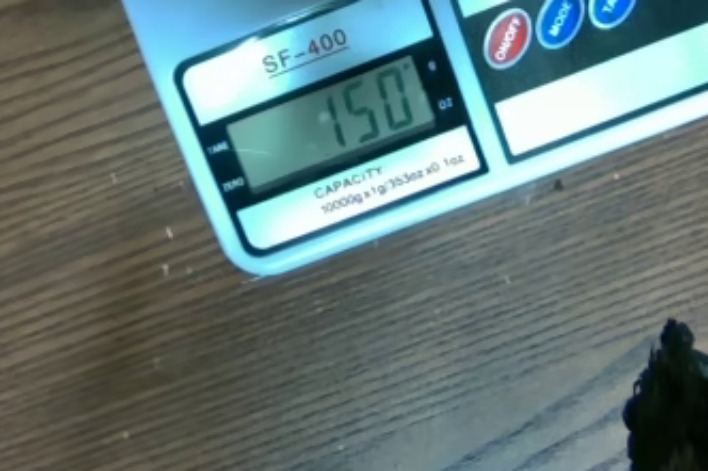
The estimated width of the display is 2 centimeters.
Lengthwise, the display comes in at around 5 centimeters.
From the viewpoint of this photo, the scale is 18 centimeters away.
